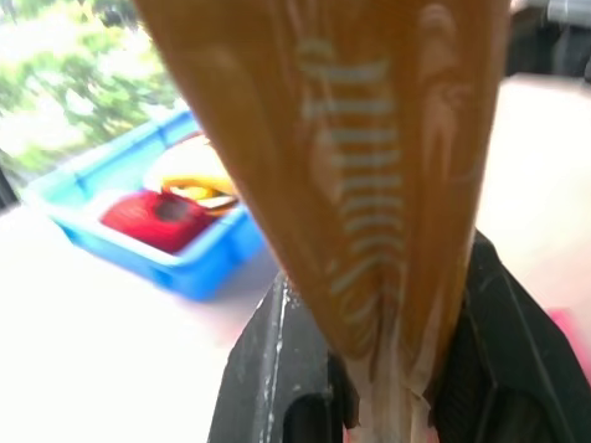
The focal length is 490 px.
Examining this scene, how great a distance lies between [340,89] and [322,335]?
31 millimetres

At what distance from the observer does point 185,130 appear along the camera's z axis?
0.611 meters

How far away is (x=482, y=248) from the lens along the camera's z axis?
2.89 inches

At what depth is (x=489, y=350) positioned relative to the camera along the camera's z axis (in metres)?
0.059

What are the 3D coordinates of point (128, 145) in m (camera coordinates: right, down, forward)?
(-0.190, -0.087, 0.572)

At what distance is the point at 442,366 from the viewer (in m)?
0.066

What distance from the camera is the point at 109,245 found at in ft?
1.482

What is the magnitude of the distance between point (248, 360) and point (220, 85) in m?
0.036

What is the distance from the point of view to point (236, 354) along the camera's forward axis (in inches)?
2.69

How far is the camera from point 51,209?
1.649 ft

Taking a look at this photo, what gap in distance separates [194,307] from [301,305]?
362 millimetres

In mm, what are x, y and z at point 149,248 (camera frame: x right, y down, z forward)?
(-119, 22, 410)

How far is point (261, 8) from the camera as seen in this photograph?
50mm

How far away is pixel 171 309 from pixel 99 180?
21.8cm

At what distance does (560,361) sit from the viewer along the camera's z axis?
2.32 inches

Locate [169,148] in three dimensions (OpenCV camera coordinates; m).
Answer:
(-0.144, -0.085, 0.575)
